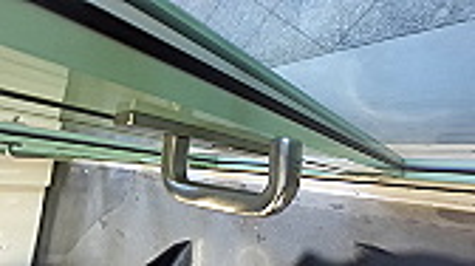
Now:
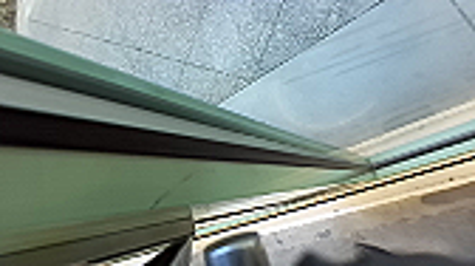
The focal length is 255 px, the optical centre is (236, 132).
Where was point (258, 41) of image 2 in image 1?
[352, 12]
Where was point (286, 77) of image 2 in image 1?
[365, 59]
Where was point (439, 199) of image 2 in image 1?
[454, 216]
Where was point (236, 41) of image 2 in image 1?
[329, 5]
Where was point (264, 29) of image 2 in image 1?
[363, 2]
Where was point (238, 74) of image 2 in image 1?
[318, 41]
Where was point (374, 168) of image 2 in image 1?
[406, 169]
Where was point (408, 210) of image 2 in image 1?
[421, 215]
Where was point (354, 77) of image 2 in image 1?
[432, 81]
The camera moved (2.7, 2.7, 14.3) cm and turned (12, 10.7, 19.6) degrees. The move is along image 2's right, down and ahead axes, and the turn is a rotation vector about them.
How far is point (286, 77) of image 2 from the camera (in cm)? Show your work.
In image 1: (365, 59)
Lens distortion: small
With the camera's turn undone = (365, 59) rotated by (-12, -10.7, -19.6) degrees = (287, 89)
Disparity in y = 89 − 77 = 12 px
Pixels from centre = 89 − 132 = -43 px
Depth = (focal length × move down − pixels from centre × move ahead) / disparity = (255 × 2.7 − (-43) × 14.3) / 12 = (688.5 − (-614.9)) / 12 = 1303.4 / 12 = 108.6 cm
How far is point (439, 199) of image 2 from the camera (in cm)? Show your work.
In image 1: (454, 216)
Lens distortion: small
With the camera's turn undone = (454, 216) rotated by (-12, -10.7, -19.6) degrees = (414, 195)
Disparity in x = 414 − 439 = -25 px
Pixels from centre = 414 − 236 = 178 px
Depth = (focal length × move right − pixels from centre × move ahead) / disparity = (255 × 2.7 − 178 × 14.3) / (-25) = (688.5 − 2545.4) / (-25) = -1856.9 / (-25) = 74.3 cm
